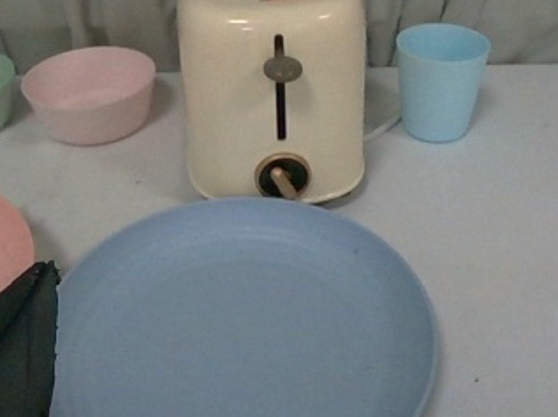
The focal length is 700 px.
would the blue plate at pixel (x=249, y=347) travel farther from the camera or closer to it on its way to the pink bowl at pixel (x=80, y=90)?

farther

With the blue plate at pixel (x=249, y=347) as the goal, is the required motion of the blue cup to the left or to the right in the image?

left

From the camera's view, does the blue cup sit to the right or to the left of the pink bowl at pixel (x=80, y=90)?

right

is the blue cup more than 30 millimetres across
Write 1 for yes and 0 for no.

1

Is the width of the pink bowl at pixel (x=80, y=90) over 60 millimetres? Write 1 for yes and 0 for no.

1

